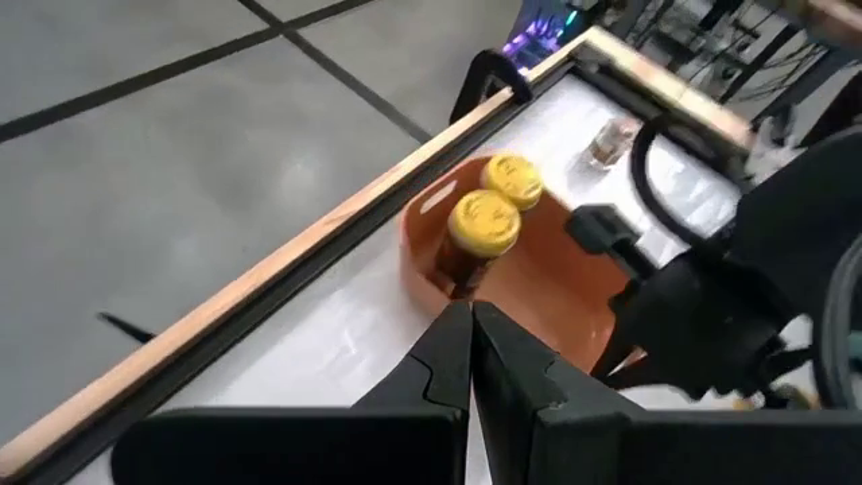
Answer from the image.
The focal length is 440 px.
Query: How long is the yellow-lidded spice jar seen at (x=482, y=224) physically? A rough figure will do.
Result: Around 8 cm long.
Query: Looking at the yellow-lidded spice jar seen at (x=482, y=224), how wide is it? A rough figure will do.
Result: I'd put it at 4 cm.
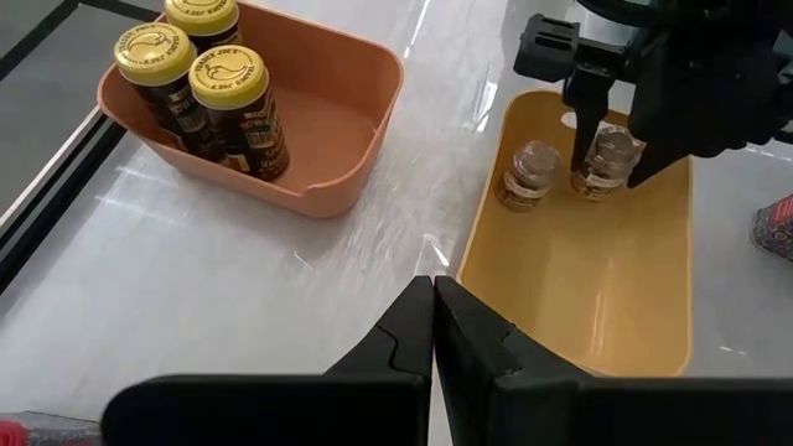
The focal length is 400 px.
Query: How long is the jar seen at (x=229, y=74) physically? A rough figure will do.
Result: Around 11 cm long.
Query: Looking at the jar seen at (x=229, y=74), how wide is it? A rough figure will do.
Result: I'd put it at 4 cm.
